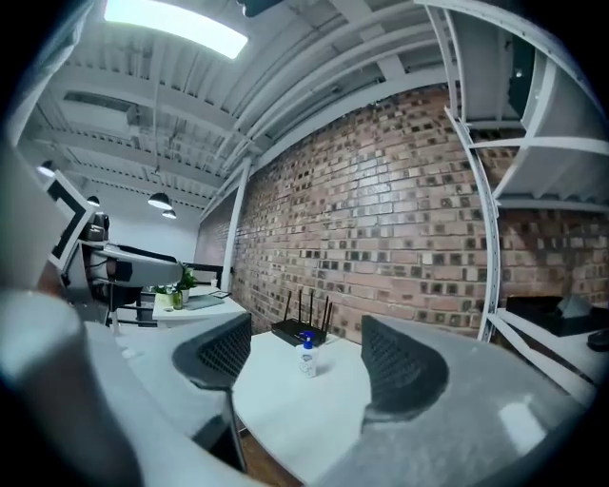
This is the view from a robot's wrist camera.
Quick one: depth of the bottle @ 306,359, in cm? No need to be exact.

About 38 centimeters.

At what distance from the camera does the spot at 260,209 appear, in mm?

Close to 1502 millimeters.

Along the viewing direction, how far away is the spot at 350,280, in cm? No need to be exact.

The spot at 350,280 sits about 72 centimeters away.

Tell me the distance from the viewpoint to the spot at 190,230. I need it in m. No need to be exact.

Somewhere near 4.01 meters.

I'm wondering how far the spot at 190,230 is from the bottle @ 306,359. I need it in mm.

Somewhere around 5340 millimeters.

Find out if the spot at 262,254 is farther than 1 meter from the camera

yes

